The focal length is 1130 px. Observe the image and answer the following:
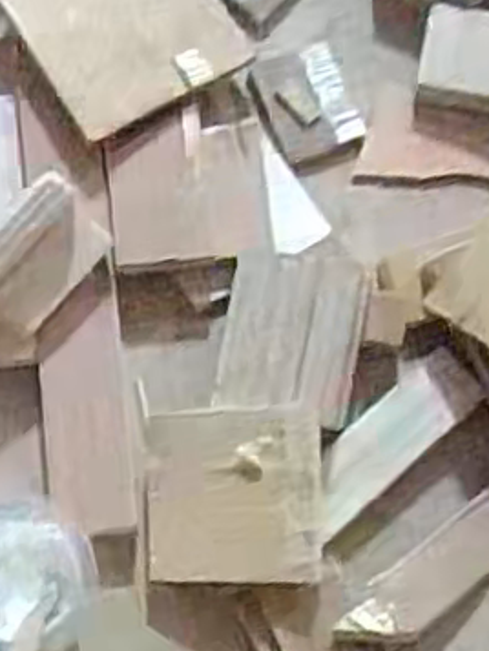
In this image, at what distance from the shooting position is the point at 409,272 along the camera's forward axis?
0.587m

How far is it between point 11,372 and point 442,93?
276mm

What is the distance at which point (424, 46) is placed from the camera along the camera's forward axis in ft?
2.074

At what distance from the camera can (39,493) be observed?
1.787ft

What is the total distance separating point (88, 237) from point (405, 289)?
0.163 m

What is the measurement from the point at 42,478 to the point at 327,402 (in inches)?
5.66

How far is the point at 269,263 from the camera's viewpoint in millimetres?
572

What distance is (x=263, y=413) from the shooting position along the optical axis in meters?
0.534

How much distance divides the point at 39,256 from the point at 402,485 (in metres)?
0.213

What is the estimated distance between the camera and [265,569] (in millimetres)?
523

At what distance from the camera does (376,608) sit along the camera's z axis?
1.718 feet

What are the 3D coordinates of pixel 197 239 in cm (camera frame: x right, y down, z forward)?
(-2.4, -4.3, 57.5)

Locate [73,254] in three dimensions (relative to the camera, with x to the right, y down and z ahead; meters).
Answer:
(-0.081, -0.034, 0.536)

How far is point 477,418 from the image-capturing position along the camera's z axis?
57.3cm

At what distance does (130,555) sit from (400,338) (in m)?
0.174

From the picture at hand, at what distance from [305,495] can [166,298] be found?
129 millimetres

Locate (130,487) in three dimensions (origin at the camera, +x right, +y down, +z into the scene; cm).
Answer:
(-5.5, 7.9, 54.3)

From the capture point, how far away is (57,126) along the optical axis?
1.908 ft
